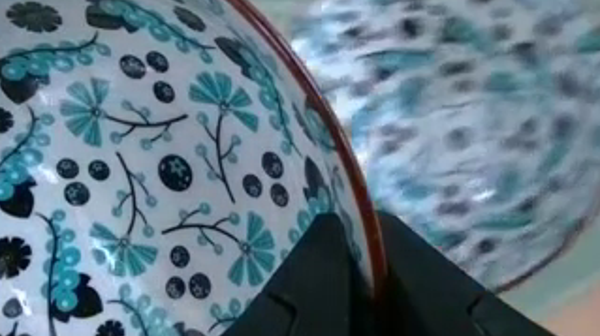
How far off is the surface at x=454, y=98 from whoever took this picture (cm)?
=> 24.7 cm or so.
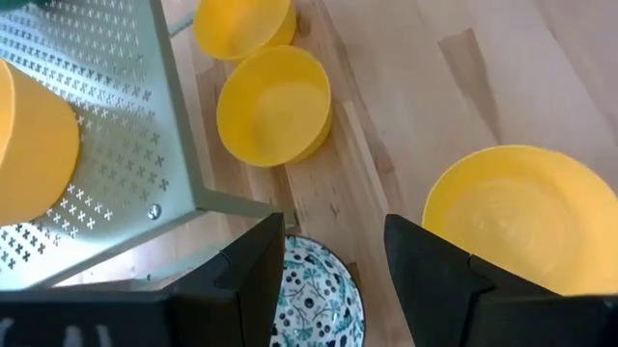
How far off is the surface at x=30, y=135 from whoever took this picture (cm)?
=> 18.3 cm or so.
